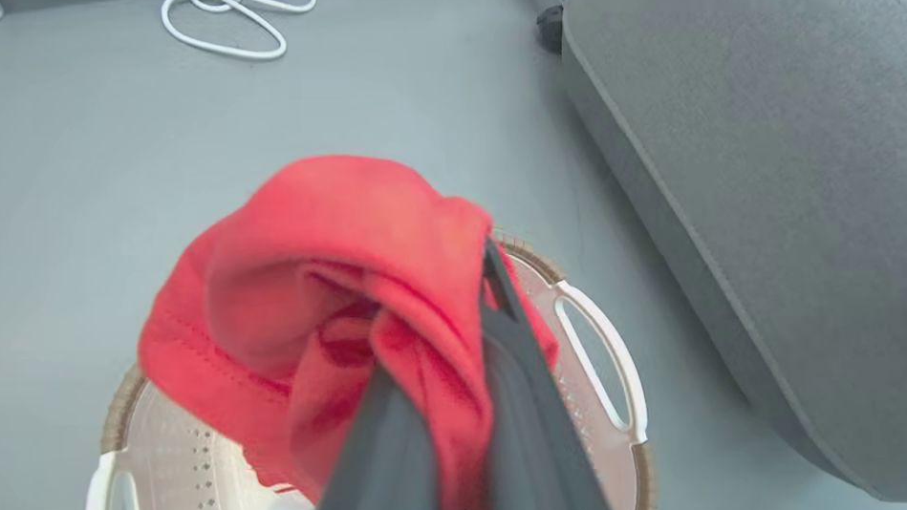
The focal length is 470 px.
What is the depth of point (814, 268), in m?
0.328
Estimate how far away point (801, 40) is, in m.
0.309
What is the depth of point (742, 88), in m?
0.348
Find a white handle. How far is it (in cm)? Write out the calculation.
Location: (568, 292)
Edges: (565, 282), (645, 434)
Size in pixels = √((645 − 565)² + (434 − 282)²) = 172 px
Actual size ≈ 10.7 cm
Distance = focal length × actual size / size in pixels = 470 × 10.7 / 172 = 29.2 cm
